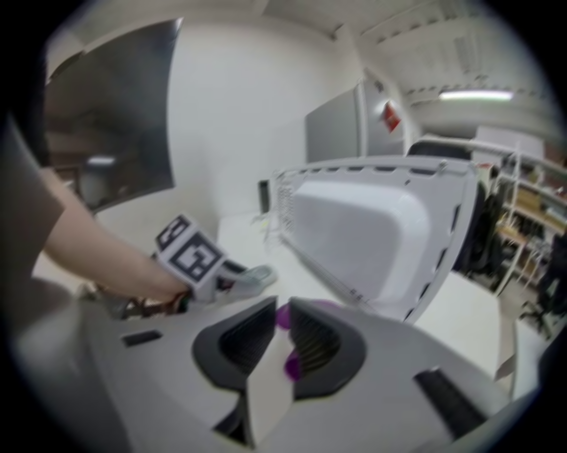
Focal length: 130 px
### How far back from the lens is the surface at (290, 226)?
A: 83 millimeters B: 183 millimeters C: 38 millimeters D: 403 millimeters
D: 403 millimeters

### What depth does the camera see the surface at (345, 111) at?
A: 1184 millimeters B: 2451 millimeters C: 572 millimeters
C: 572 millimeters

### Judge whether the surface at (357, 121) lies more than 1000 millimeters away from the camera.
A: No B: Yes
A: No

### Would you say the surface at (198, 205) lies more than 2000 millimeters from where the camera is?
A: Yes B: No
B: No

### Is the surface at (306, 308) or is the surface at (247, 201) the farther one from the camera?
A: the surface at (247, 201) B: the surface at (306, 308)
A: the surface at (247, 201)

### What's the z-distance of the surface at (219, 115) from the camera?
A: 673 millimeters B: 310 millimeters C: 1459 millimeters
A: 673 millimeters

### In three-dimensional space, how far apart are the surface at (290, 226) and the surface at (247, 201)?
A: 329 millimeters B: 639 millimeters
B: 639 millimeters

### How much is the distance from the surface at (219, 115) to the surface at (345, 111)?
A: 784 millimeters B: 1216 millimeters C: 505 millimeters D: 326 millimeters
A: 784 millimeters

